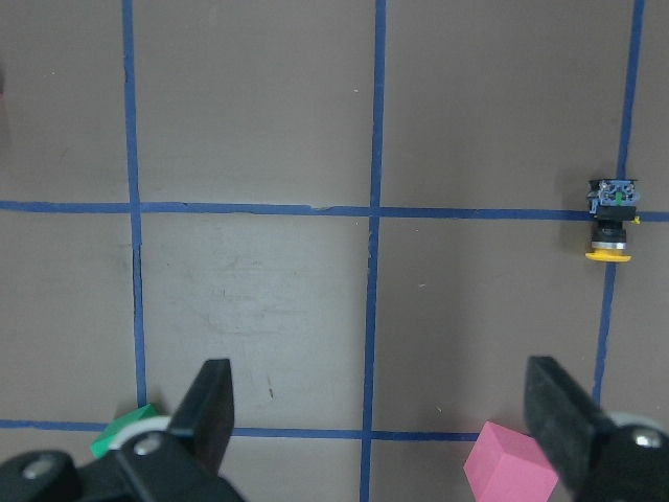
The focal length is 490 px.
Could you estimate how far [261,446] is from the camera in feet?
1.697

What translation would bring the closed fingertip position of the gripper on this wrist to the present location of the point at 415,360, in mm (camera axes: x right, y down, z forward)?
(63, 76, 343)

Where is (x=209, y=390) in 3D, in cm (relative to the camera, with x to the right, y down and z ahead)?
(-3.4, 3.6, 12.4)

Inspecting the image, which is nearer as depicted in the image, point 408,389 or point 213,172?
point 213,172

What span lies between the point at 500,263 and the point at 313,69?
261mm

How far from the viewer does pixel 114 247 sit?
487mm

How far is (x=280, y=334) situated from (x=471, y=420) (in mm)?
220

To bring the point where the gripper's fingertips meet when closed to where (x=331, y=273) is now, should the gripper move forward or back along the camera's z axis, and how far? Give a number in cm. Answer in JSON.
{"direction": "forward", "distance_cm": 33.0}

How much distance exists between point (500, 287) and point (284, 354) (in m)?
0.229

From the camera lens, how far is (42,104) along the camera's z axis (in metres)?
0.467

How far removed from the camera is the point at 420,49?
457 mm

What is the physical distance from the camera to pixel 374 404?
509 millimetres

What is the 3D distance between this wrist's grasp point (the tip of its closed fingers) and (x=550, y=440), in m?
0.055

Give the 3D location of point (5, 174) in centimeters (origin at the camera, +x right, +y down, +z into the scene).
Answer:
(-33.1, -7.3, 47.7)

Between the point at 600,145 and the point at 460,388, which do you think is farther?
the point at 460,388

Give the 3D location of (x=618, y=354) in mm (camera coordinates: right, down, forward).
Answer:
(282, 108, 500)

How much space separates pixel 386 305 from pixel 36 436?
39.7cm

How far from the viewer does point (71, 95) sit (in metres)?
0.466

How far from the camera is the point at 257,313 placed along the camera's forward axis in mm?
496

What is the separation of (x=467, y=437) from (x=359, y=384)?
0.129 metres

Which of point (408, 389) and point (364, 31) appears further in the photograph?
point (408, 389)

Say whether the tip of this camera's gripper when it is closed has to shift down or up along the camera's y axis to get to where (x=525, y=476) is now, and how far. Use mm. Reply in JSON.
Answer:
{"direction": "down", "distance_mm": 172}

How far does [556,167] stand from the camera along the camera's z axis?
473 millimetres

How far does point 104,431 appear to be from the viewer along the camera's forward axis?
0.516m

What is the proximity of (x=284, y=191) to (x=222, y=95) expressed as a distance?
10.8 cm
